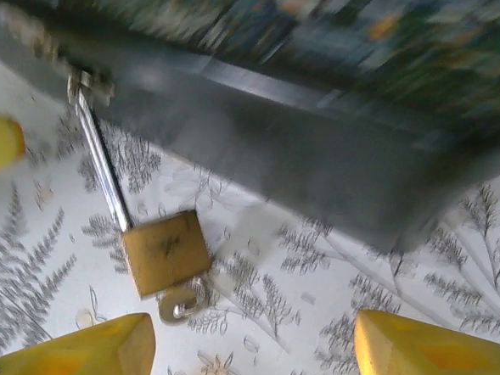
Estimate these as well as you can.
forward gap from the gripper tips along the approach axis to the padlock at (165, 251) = 3.2 cm
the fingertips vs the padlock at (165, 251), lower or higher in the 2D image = lower
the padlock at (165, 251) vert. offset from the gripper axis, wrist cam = up: 0.5 cm
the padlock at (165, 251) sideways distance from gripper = left: 3.2 cm
